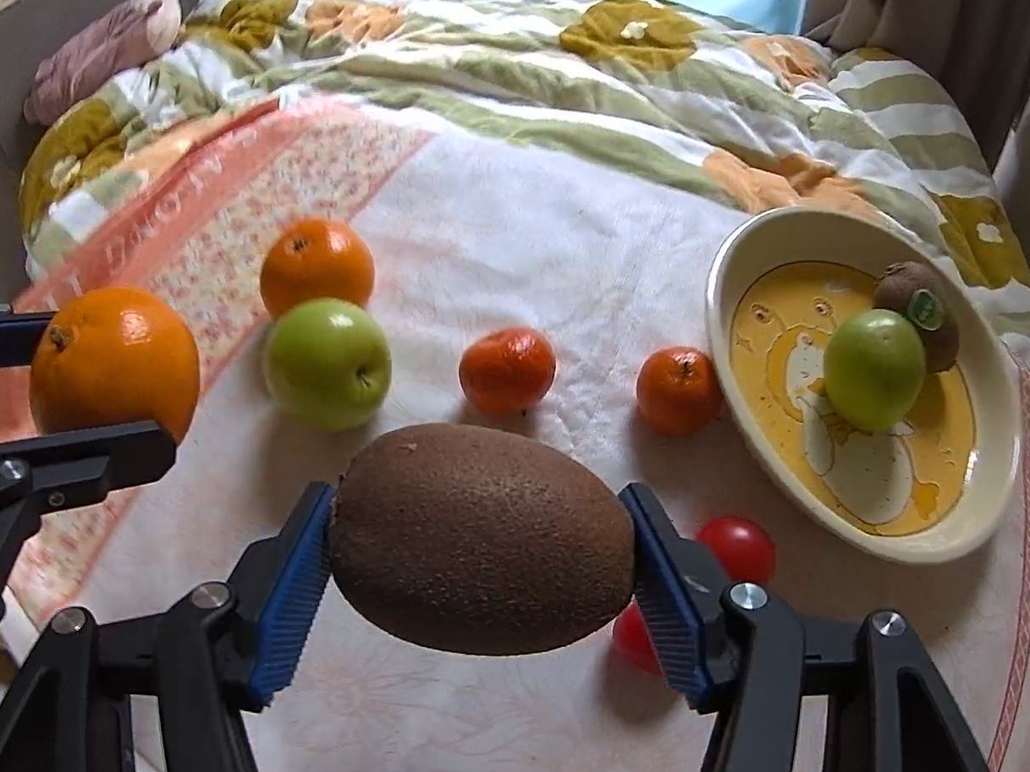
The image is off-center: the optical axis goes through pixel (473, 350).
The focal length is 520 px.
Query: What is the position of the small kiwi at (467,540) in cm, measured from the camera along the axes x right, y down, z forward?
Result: -0.1, 3.1, 8.6
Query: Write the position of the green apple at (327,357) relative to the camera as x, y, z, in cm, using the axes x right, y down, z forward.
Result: -5.7, -0.1, 19.3
